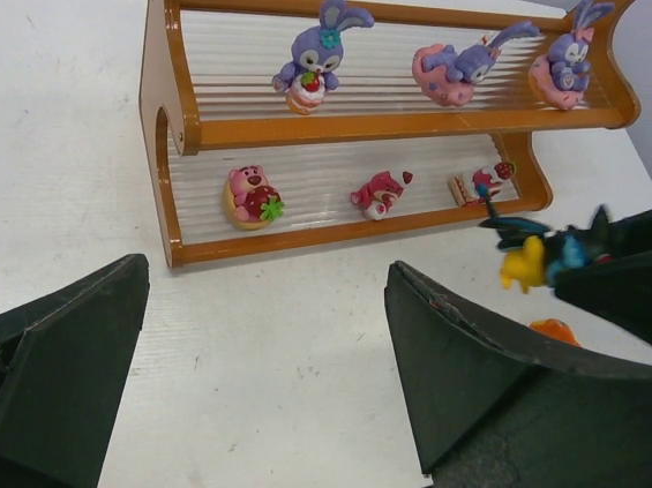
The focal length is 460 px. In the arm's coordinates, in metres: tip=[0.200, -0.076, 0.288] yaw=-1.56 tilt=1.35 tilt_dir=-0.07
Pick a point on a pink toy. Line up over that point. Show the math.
Pink toy: at (376, 196)
Going straight down, the gripper lands at: (170, 368)
Error right in the picture ≈ 0.190 m
Error up in the picture ≈ 0.178 m
Picture right, in the arm's axes = (cos(yaw), sin(yaw)) = (cos(-1.56), sin(-1.56)) = (0.011, -1.000)
Picture up, in the arm's axes = (-sin(yaw), cos(yaw)) = (1.000, 0.011)
Move = error right · picture right + error up · picture up = 0.190 · (0.011, -1.000) + 0.178 · (1.000, 0.011) = (0.180, -0.188) m
Target = tip + move = (0.200, -0.076) + (0.180, -0.188) = (0.380, -0.264) m
Length of the move = √(0.180² + (-0.188)²) = 0.260 m
Lined up to begin with (within 0.02 m)? 0.260 ≥ 0.02, so no
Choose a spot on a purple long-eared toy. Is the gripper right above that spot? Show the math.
Purple long-eared toy: at (317, 50)
Going straight down, the gripper lands at: (170, 368)
Error right in the picture ≈ 0.055 m
Error up in the picture ≈ 0.185 m
Picture right, in the arm's axes = (cos(yaw), sin(yaw)) = (cos(-1.56), sin(-1.56)) = (0.011, -1.000)
Picture up, in the arm's axes = (-sin(yaw), cos(yaw)) = (1.000, 0.011)
Move = error right · picture right + error up · picture up = 0.055 · (0.011, -1.000) + 0.185 · (1.000, 0.011) = (0.186, -0.053) m
Target = tip + move = (0.200, -0.076) + (0.186, -0.053) = (0.386, -0.129) m
Length of the move = √(0.186² + (-0.053)²) = 0.193 m
Lined up (within 0.02 m)? 0.193 ≥ 0.02, so no
